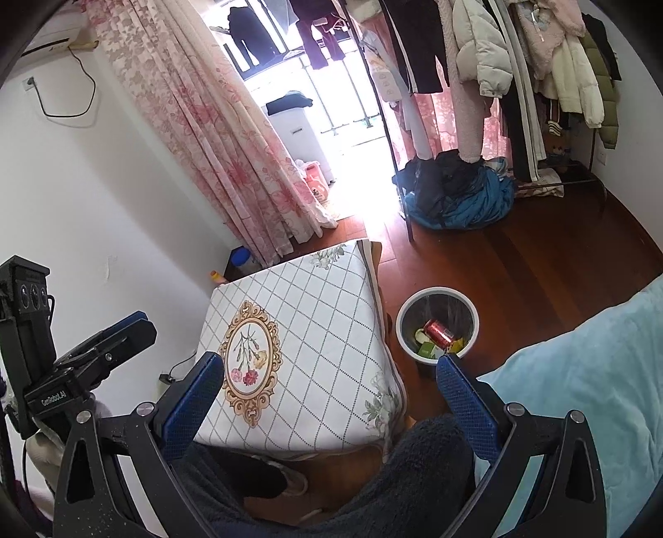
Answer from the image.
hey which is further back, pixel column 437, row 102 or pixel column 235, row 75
Pixel column 437, row 102.
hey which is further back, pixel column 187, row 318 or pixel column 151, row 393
Pixel column 187, row 318.
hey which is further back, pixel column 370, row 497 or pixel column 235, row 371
Pixel column 235, row 371.
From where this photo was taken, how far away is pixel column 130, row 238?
Roughly 91.9cm.
